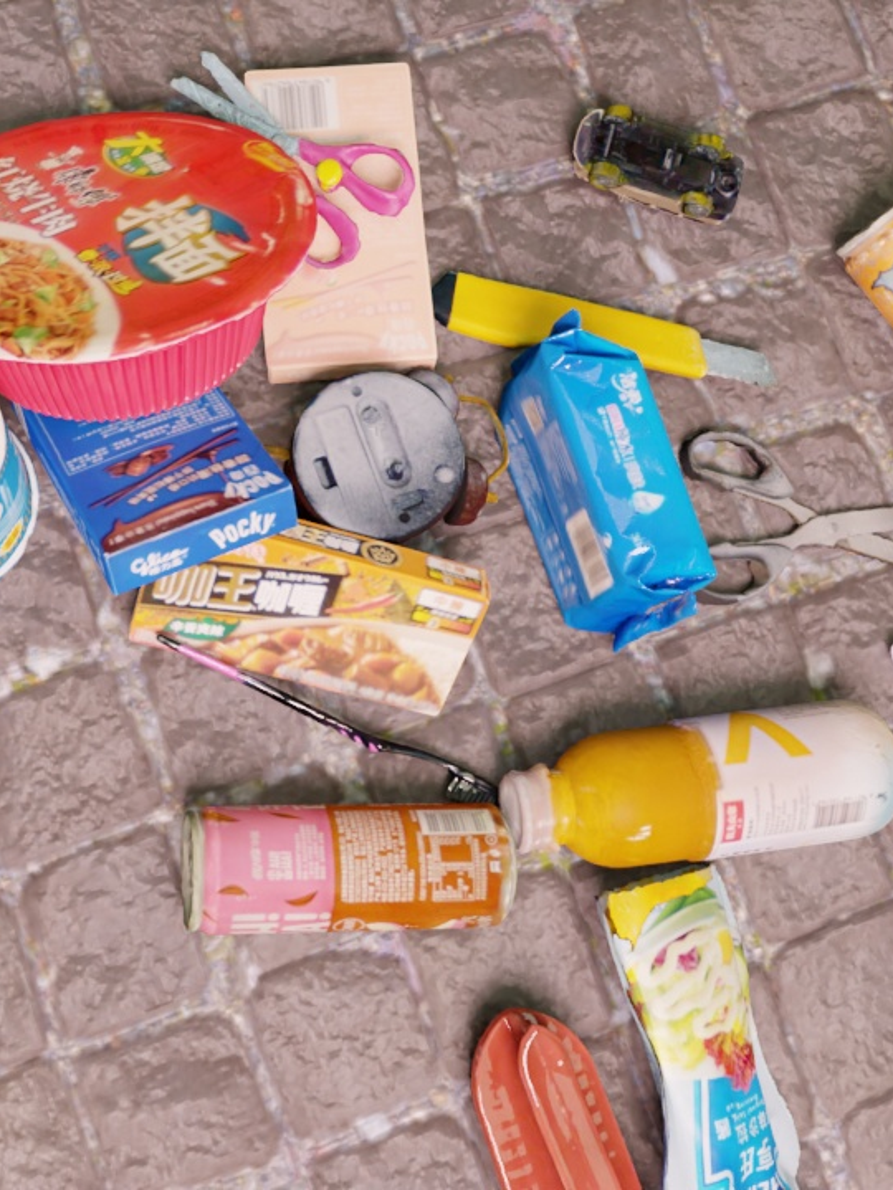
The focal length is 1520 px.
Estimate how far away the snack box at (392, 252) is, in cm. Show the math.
Edge pixels: (325, 66), (354, 371)
Physical size ~ 15.2 cm
Size in pixels = sqrt((354 - 325)**2 + (371 - 66)**2) = 306 px
Depth = focal length * physical size / size in pixels = 1520 * 15.2 / 306 = 75.5 cm
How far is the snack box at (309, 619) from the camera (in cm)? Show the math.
Edge pixels: (140, 587), (461, 669)
Physical size ~ 15.3 cm
Size in pixels = sqrt((461 - 140)**2 + (669 - 587)**2) = 331 px
Depth = focal length * physical size / size in pixels = 1520 * 15.3 / 331 = 70.3 cm
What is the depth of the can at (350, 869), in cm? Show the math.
Edge pixels: (184, 871), (517, 867)
Physical size ~ 15.2 cm
Size in pixels = sqrt((517 - 184)**2 + (871 - 867)**2) = 333 px
Depth = focal length * physical size / size in pixels = 1520 * 15.2 / 333 = 69.4 cm
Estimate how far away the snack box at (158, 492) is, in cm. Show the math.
Edge pixels: (71, 517), (262, 443)
Physical size ~ 9.2 cm
Size in pixels = sqrt((262 - 71)**2 + (517 - 443)**2) = 205 px
Depth = focal length * physical size / size in pixels = 1520 * 9.2 / 205 = 68.2 cm
